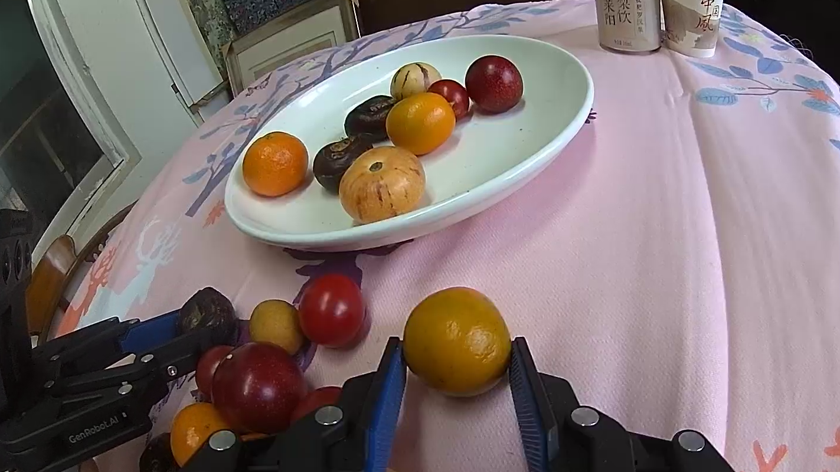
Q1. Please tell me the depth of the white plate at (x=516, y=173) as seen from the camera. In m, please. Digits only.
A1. 0.142

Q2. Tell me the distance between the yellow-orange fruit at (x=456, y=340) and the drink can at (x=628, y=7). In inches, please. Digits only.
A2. 12.5

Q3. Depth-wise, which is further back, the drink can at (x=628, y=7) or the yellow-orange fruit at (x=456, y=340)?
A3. drink can

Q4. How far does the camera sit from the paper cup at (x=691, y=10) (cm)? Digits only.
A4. 21.5

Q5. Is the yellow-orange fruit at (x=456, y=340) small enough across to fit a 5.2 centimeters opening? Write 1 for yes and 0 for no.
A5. 1

